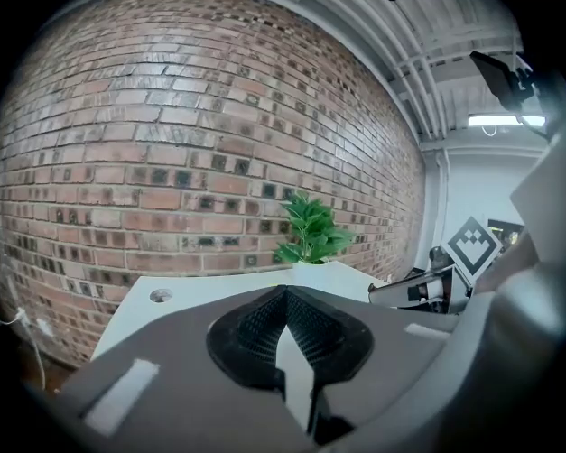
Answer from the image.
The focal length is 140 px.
Tell me whether pixel (399,244) is closer to the camera than pixel (331,203). Answer yes or no.

No

In terms of depth, which comes first from the camera: pixel (255,244) or pixel (187,299)?

Pixel (187,299), I think.

Which object lies further away from the lens, pixel (212,256) or pixel (203,150)?

That would be pixel (212,256).

Estimate the distance from the camera to pixel (281,241).

49.3 centimetres.

I'd like to know the distance between pixel (255,244) and pixel (281,241).

Close to 9.9 centimetres.

